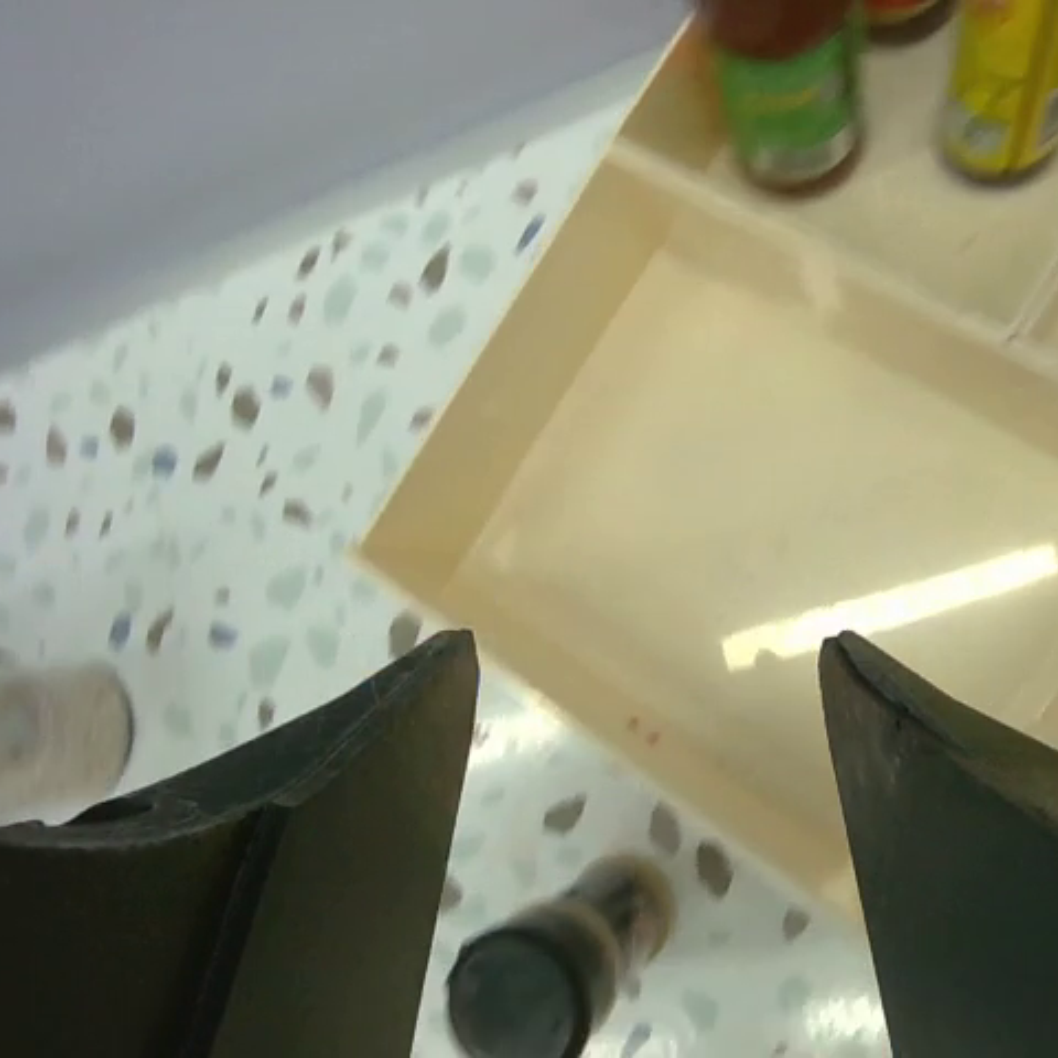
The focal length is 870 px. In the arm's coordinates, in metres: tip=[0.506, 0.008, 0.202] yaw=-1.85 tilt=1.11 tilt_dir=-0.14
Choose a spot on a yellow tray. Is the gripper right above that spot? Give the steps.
Yellow tray: pixel (754, 428)
Where the gripper would land: (779, 691)
Gap right in the image ≈ -0.006 m
Gap up in the image ≈ 0.100 m
Image right, in the arm's axes = (cos(yaw), sin(yaw)) = (cos(-1.85), sin(-1.85)) = (-0.276, -0.961)
Image up, in the arm's axes = (-sin(yaw), cos(yaw)) = (0.961, -0.276)
Move = gap right × image right + gap up × image up = -0.006 × (-0.276, -0.961) + 0.100 × (0.961, -0.276) = (0.098, -0.022) m
Goal = tip + move = (0.506, 0.008) + (0.098, -0.022) = (0.604, -0.014) m
Length of the move = √(0.098² + (-0.022)²) = 0.100 m
Lined up (within 0.02 m)? 0.100 ≥ 0.02, so no
